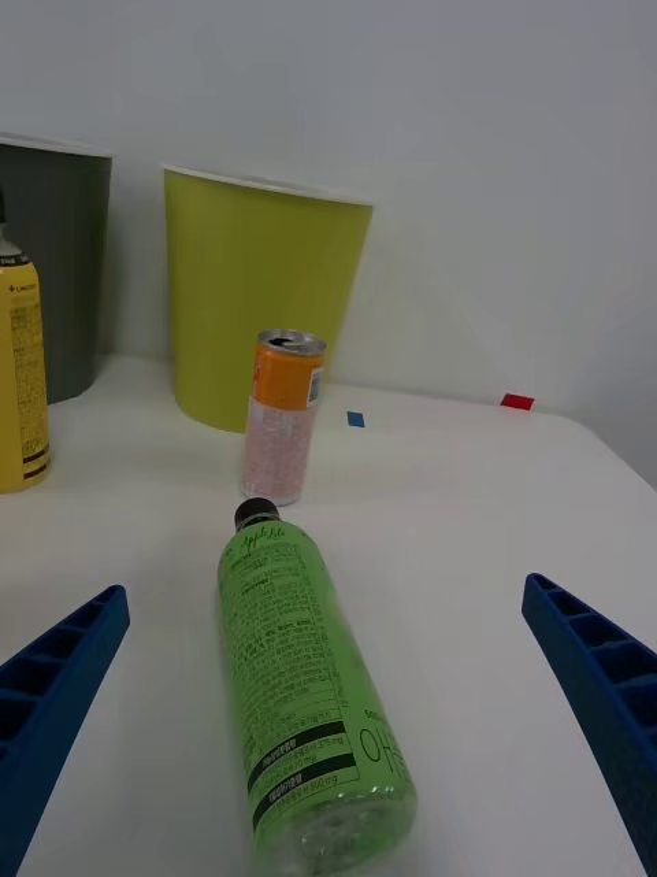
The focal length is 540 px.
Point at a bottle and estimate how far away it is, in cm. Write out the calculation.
Location: (305, 672)
Edges: (230, 698), (369, 677)
Size in pixels = √((369 - 230)² + (698 - 677)²) = 141 px
Actual size ≈ 6.5 cm
Depth = focal length · actual size / size in pixels = 540 · 6.5 / 141 = 24.9 cm
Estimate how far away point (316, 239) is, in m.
0.453
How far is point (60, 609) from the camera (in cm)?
31.1
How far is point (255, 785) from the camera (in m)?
0.203
